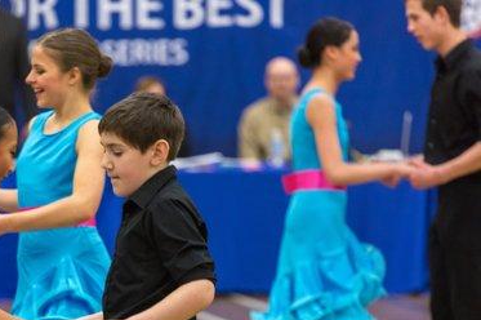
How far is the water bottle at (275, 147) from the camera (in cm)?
2334.4
